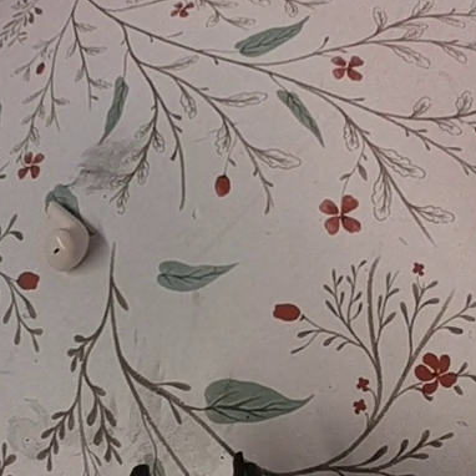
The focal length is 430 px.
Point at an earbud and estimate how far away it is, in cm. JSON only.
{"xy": [69, 242], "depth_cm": 14.6}
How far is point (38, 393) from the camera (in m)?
0.15
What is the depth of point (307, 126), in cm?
14.3
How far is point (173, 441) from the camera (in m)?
0.13
